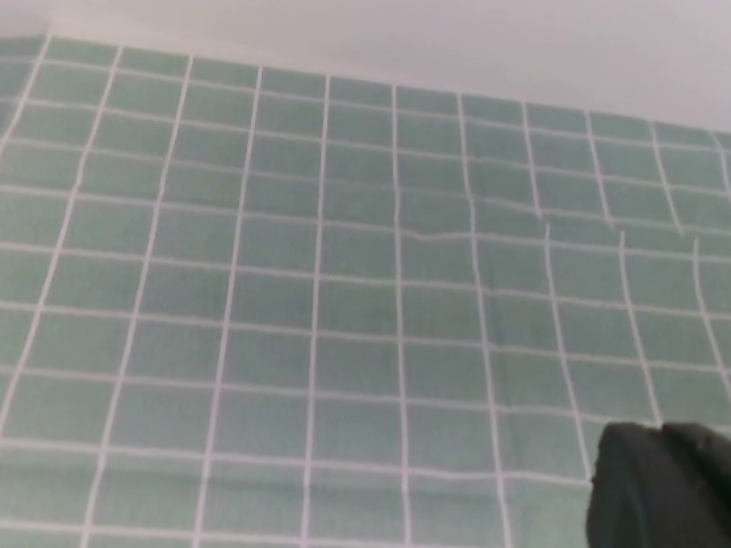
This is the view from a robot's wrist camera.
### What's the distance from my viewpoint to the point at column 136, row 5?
Approximately 58.9 centimeters.

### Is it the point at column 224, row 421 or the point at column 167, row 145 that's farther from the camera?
That would be the point at column 167, row 145.

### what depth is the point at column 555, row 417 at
Close to 44.7 centimeters.

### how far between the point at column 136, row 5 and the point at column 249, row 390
Estimated: 32.2 centimeters.

